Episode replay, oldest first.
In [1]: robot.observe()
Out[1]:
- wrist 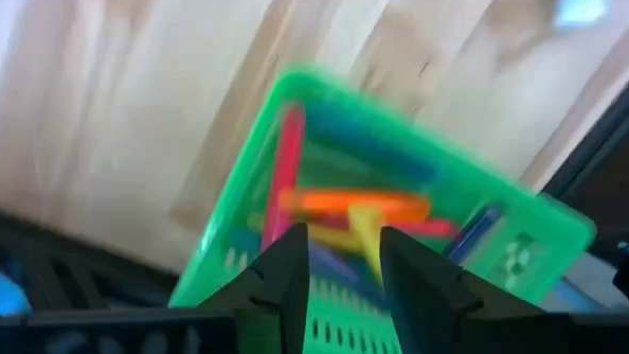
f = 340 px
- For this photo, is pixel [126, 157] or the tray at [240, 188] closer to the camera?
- The tray at [240, 188] is nearer the lens.
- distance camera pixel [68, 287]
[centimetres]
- Pixel [68, 287] sits about 15.7 cm away.
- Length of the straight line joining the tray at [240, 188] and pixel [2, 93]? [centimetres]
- I'd say 11.7 cm.
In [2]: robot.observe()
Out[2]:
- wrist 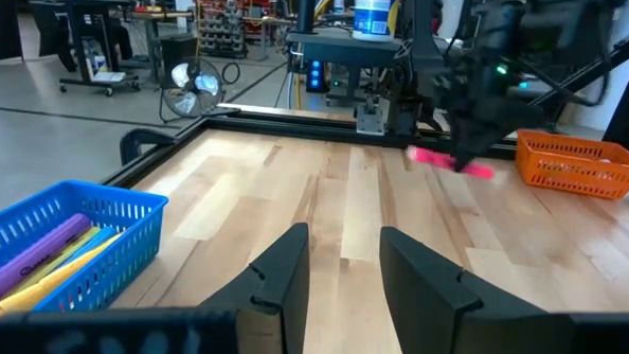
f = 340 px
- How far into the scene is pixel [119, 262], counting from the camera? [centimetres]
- Roughly 26.5 cm.
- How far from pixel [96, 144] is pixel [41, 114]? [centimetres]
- Approximately 94.1 cm.
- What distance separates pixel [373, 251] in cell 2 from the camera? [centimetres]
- That's 35.0 cm.
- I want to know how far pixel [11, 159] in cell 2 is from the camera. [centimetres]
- It's roughly 219.6 cm from the lens.
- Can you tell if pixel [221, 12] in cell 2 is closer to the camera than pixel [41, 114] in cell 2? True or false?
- False.
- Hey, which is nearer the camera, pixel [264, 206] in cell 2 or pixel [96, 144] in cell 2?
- It looks like pixel [264, 206] in cell 2 is nearer.
